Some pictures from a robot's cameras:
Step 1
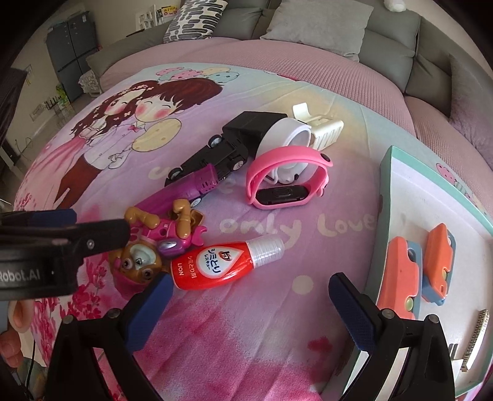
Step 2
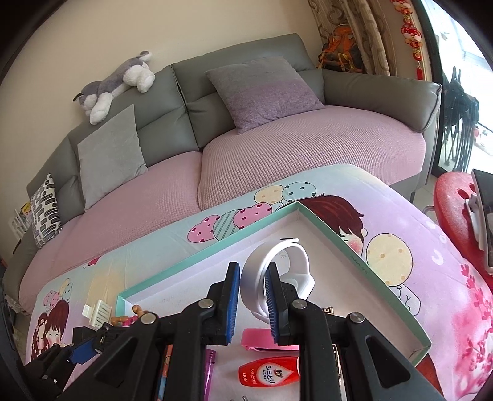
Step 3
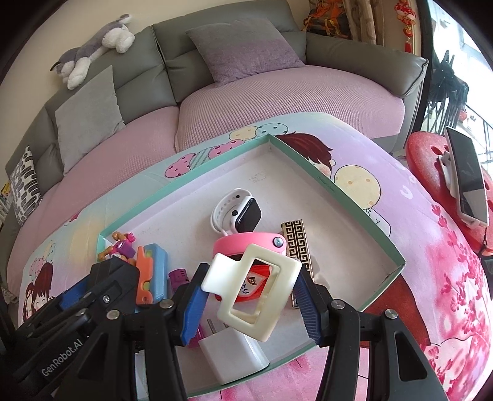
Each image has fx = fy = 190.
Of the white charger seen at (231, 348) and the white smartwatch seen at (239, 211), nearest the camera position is the white charger.
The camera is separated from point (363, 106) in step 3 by 16.3 in.
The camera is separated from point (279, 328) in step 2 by 2.6 in.
